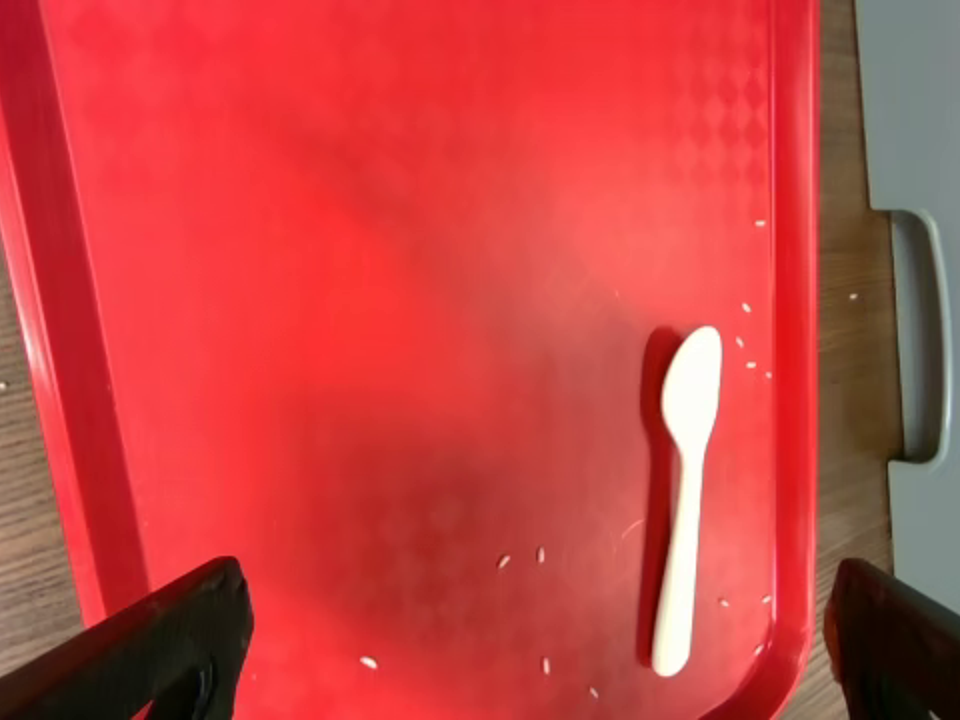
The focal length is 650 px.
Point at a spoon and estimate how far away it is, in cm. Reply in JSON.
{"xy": [693, 383], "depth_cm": 27.5}
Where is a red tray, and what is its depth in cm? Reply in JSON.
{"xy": [381, 219], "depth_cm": 20.6}
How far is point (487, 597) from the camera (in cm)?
24.3
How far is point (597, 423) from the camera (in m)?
0.26
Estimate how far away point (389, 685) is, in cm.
22.5
